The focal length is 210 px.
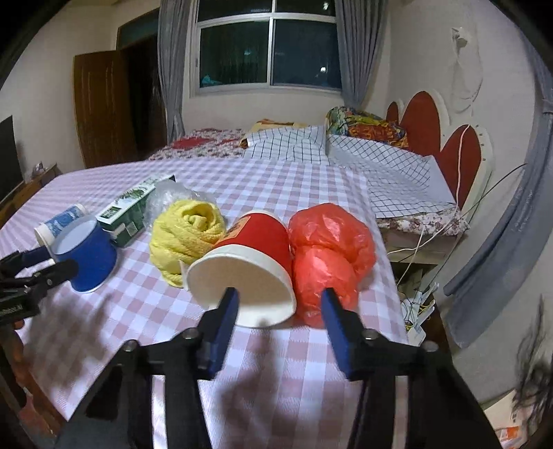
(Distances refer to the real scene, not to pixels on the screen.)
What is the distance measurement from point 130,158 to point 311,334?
3285 mm

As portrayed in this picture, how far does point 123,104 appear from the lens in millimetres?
1818

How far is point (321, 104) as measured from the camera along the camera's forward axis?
186.7cm

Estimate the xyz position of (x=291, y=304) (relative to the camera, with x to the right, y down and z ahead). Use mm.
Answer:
(8, 44, 132)

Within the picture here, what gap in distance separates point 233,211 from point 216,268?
0.532ft

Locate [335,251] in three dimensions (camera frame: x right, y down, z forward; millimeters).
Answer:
(42, 11, 156)

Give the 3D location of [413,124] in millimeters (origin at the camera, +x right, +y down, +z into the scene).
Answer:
(960, -804, 1140)

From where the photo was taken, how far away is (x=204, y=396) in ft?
0.339

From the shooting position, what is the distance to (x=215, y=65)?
1.677 metres

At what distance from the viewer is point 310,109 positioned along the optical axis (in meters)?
1.912

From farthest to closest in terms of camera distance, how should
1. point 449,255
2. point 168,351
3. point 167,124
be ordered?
point 167,124 → point 449,255 → point 168,351

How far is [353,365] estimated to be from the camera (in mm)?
61

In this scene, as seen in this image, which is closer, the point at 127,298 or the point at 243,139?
the point at 127,298

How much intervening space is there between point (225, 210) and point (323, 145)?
1.047m

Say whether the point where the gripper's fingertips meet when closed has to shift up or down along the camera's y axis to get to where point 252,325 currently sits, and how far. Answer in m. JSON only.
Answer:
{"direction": "down", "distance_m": 0.030}

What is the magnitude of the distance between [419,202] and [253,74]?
6.704 ft

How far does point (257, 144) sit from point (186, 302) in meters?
1.088

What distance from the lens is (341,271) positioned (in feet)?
0.475

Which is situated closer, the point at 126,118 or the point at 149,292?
the point at 149,292

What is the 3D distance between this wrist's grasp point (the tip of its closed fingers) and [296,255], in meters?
0.046

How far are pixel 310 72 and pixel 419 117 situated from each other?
1.275 m

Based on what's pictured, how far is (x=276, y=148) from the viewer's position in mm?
1095

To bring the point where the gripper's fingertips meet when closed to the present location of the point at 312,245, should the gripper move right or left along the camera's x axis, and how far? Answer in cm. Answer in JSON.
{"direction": "right", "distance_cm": 2.4}

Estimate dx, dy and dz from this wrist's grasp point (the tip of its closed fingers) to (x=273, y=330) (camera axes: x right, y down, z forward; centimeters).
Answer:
(-0.6, 3.5, 2.0)

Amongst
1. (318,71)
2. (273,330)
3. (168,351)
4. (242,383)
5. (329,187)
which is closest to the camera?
(168,351)

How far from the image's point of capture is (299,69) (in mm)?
1695

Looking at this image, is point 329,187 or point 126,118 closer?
point 329,187
